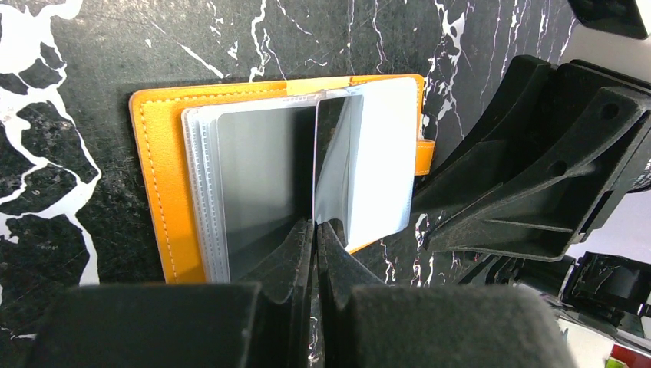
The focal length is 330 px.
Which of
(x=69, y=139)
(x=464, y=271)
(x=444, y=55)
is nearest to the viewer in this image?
(x=69, y=139)

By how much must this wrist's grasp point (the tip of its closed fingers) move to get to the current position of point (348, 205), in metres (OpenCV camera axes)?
(0.018, -0.008, 0.031)

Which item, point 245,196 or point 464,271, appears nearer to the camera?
point 245,196

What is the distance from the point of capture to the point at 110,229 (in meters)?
0.113

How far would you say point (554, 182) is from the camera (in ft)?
0.552

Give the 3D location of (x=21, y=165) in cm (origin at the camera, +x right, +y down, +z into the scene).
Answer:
(-8.4, -0.6, 9.2)

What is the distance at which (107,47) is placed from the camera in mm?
97

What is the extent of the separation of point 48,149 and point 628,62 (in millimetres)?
259

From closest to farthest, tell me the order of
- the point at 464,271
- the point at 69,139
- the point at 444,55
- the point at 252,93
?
the point at 69,139
the point at 252,93
the point at 444,55
the point at 464,271

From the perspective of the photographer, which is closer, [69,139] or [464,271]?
[69,139]

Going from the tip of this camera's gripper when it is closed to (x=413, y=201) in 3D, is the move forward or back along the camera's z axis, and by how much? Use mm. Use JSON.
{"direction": "forward", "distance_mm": 71}

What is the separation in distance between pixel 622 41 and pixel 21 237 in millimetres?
278

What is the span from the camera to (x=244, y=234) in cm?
14.0

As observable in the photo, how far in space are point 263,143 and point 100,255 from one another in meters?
0.070

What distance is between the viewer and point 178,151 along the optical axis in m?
0.115

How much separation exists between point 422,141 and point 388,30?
7.1cm

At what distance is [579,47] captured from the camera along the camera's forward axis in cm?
19.3

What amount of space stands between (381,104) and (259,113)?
0.070 meters

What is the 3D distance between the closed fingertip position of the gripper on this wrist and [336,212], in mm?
29

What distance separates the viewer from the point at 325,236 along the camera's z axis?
0.392 ft

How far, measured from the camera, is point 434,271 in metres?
0.305

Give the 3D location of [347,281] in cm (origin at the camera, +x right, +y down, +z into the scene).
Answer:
(0.7, 2.3, 8.1)

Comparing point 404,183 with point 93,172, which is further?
point 404,183

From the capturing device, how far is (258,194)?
0.455 feet

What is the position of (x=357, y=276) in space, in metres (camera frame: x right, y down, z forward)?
(0.010, 0.022, 0.084)

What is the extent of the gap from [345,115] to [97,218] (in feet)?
0.354

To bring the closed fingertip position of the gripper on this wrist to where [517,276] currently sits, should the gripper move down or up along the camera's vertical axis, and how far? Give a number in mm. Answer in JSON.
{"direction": "down", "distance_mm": 110}
